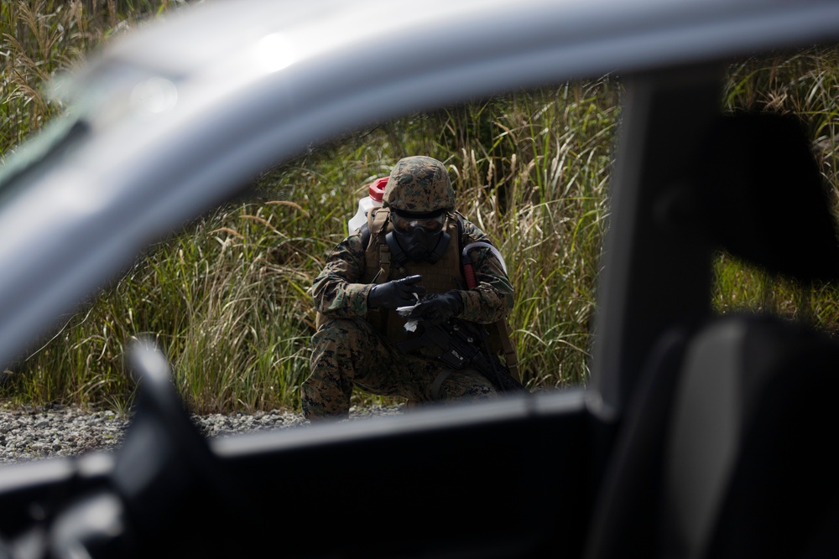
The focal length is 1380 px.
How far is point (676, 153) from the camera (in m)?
2.997
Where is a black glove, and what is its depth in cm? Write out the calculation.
Pixel: (395, 293)
Edges: (367, 301), (424, 287)
Size in the image = √((424 − 367)² + (301 − 287)²) = 59 px
True size ≈ 21.2 cm
Depth = focal length × true size / size in the image = 1380 × 21.2 / 59 = 495.9 cm
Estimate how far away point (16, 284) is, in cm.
239.0
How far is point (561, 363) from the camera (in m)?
5.840
